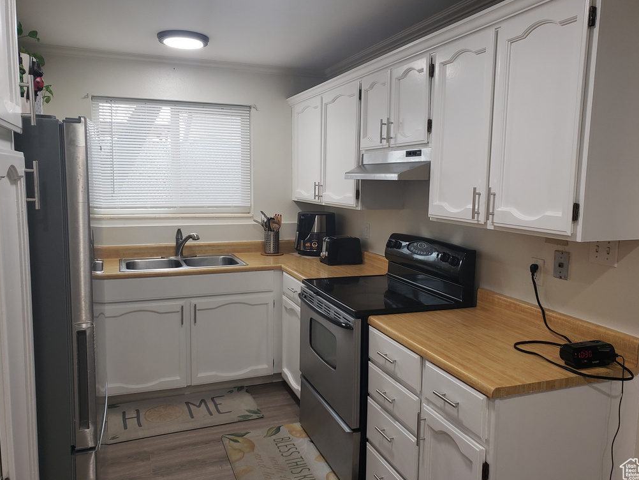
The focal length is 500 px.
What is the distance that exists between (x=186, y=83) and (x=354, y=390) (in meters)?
2.56

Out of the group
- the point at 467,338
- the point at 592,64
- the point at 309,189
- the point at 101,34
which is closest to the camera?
the point at 592,64

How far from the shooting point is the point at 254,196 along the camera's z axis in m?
3.91

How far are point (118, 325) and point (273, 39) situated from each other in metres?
2.00

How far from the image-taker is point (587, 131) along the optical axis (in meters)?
1.50

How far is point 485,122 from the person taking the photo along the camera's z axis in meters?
1.89

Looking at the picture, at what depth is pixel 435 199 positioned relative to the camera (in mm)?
2213

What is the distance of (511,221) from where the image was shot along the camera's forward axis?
1.79 m

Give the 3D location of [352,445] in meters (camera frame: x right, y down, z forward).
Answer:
(0.15, 0.91, 2.22)

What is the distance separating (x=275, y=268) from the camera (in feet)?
11.1

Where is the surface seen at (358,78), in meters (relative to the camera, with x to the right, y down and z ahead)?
(0.22, -0.92, 2.86)

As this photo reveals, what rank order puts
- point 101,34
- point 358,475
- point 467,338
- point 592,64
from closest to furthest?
point 592,64 < point 467,338 < point 358,475 < point 101,34

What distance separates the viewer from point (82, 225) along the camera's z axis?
5.52 feet

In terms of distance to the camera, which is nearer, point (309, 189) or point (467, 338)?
point (467, 338)

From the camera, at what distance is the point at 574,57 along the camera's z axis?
1.53 metres

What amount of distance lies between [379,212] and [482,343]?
1.62 m

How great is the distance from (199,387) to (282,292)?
0.85 m

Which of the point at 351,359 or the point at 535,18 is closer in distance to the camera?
the point at 535,18

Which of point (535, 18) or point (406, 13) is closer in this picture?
point (535, 18)

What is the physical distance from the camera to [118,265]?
10.8 feet

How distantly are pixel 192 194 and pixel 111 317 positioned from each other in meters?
1.15

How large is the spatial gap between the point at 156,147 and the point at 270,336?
159cm

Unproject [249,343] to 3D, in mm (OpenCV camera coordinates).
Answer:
(-470, 694, 3364)
